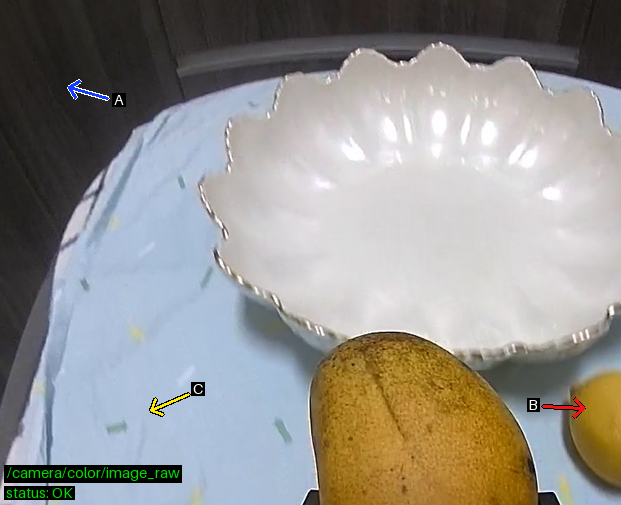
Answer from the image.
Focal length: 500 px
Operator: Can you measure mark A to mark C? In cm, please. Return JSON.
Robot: {"estimate_cm": 67.9}
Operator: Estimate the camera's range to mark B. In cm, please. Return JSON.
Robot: {"estimate_cm": 20.6}
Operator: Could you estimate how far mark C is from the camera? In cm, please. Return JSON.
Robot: {"estimate_cm": 27.6}
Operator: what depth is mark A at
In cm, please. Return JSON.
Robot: {"estimate_cm": 74.6}
